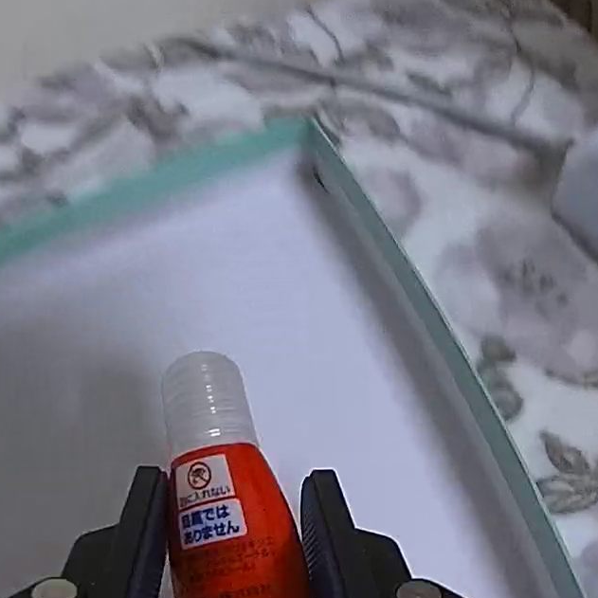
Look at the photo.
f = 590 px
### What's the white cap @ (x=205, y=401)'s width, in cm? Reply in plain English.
The real width of the white cap @ (x=205, y=401) is roughly 1.8 centimetres.

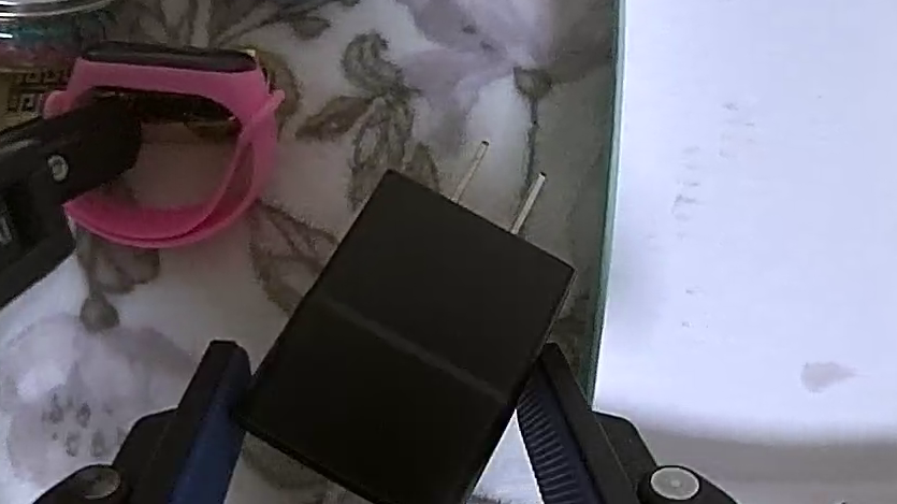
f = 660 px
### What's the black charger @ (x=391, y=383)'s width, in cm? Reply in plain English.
The real width of the black charger @ (x=391, y=383) is roughly 3.8 centimetres.

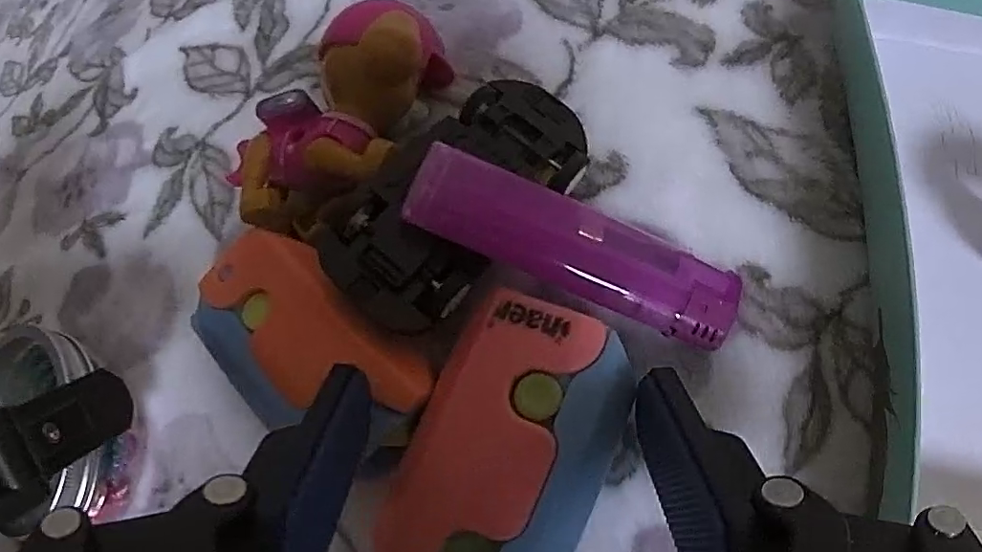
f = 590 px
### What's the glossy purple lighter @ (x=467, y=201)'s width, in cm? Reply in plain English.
The real width of the glossy purple lighter @ (x=467, y=201) is roughly 1.9 centimetres.

